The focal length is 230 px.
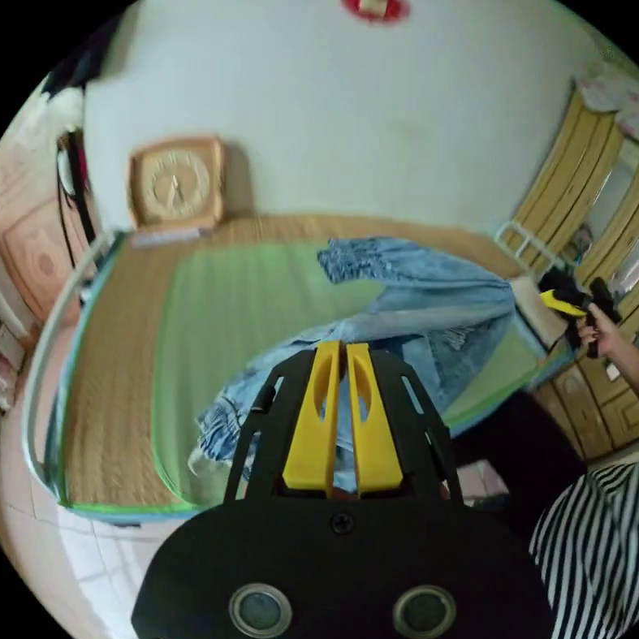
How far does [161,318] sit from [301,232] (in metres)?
0.619

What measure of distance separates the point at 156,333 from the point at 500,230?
217.3 cm

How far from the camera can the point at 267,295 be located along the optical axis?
0.645 m

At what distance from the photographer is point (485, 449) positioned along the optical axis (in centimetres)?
47.1

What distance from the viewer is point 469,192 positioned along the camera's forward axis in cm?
114.3

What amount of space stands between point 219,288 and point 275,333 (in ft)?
0.794

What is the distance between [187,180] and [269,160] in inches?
13.47

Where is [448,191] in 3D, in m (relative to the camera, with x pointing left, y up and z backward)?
(-0.744, 0.806, -1.127)

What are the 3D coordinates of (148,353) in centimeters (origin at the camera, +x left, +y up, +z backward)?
(42.7, -6.8, -47.8)

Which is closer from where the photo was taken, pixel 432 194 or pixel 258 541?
pixel 258 541

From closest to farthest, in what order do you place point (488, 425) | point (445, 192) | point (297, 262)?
point (488, 425)
point (297, 262)
point (445, 192)

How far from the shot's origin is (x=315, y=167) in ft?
3.013

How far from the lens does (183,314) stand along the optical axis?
56.7 cm

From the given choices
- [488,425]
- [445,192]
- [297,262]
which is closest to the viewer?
[488,425]

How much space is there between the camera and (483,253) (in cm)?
116.9

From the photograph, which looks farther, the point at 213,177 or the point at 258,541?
the point at 213,177

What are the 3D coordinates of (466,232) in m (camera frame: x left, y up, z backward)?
(-1.017, 0.658, -1.357)

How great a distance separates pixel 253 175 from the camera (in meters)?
0.877

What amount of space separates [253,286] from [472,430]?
78.4 centimetres

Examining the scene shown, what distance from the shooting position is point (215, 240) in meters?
0.818

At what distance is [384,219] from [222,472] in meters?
1.285

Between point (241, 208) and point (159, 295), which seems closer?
point (159, 295)

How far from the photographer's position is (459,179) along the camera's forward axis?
1.073 metres
